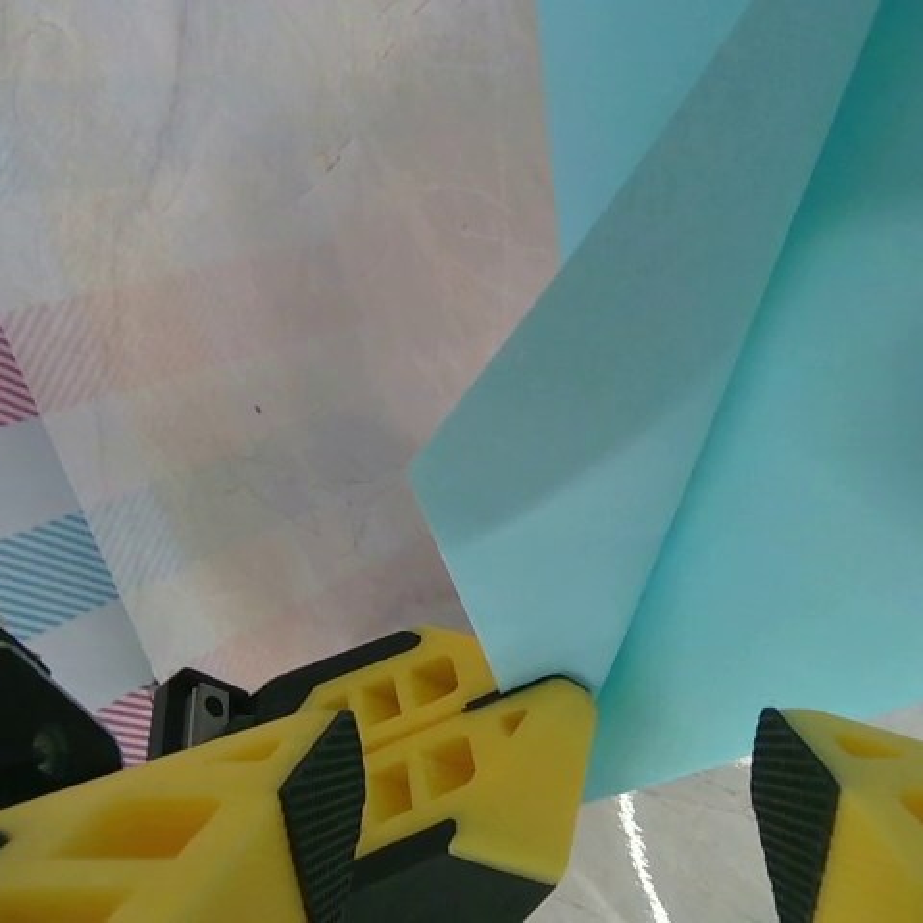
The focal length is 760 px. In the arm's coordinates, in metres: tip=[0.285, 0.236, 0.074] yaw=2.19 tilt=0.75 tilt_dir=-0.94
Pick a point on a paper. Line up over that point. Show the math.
Paper: pixel (872, 548)
Going straight down, the gripper lands at: (798, 542)
Offset right in the image ≈ 0.013 m
Offset up in the image ≈ 0.004 m
Image right, in the arm's axes = (cos(yaw), sin(yaw)) = (cos(2.19), sin(2.19)) = (-0.580, 0.814)
Image up, in the arm's axes = (-sin(yaw), cos(yaw)) = (-0.814, -0.580)
Move = offset right * image right + offset up * image up = 0.013 * (-0.580, 0.814) + 0.004 * (-0.814, -0.580) = (-0.011, 0.008) m
Target = tip + move = (0.285, 0.236) + (-0.011, 0.008) = (0.274, 0.244) m
Distance to move = sqrt((-0.011)^2 + 0.008^2) = 0.014 m
Lined up before moving (within 0.02 m)? 0.014 < 0.02, so yes
